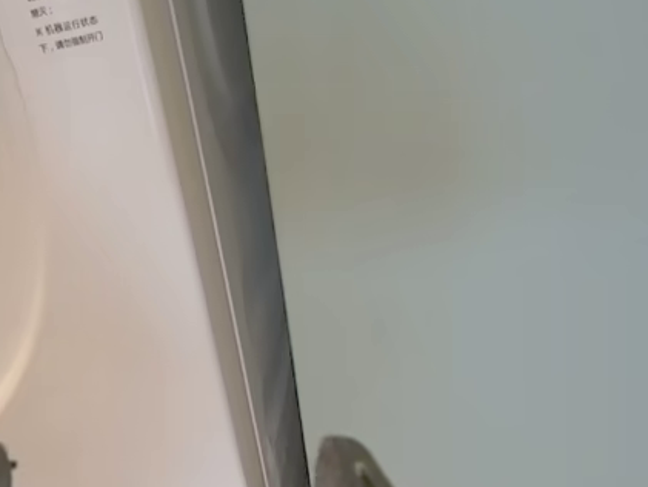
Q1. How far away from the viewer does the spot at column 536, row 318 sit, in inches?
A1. 15.8 in

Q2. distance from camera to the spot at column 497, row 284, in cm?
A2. 39.0 cm

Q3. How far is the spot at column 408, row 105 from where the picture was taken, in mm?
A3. 346 mm

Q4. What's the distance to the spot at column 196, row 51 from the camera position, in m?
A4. 0.335 m

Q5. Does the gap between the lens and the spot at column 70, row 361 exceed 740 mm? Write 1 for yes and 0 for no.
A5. 0

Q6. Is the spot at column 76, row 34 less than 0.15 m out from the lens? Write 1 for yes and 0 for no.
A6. 0

